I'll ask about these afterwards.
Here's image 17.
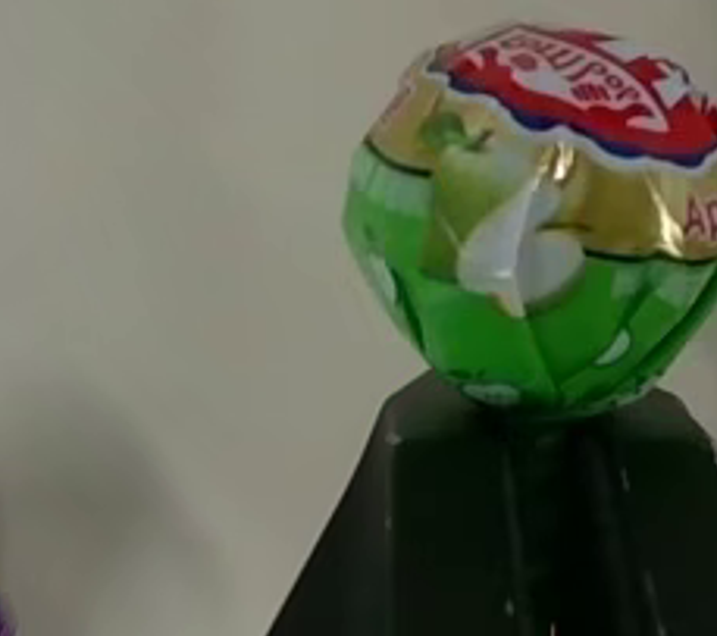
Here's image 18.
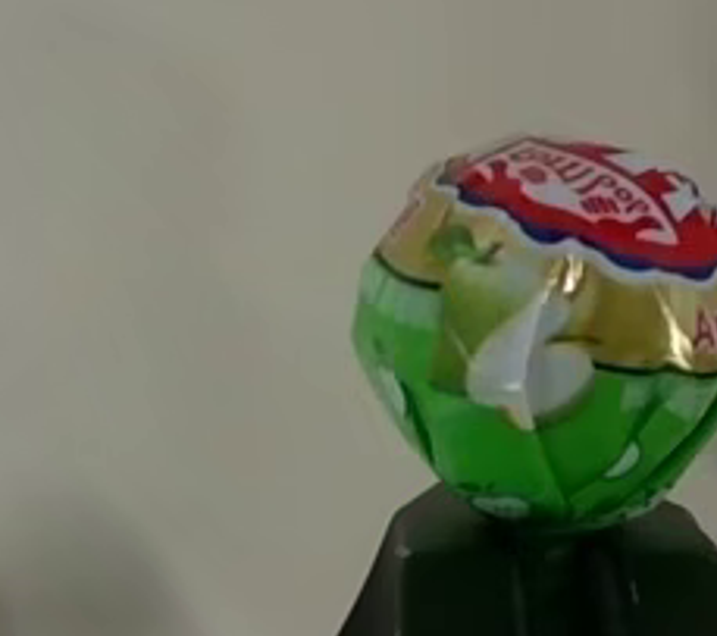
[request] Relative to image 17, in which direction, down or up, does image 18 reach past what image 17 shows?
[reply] up
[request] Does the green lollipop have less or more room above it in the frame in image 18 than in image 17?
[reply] more
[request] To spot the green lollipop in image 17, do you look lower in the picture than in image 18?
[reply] no
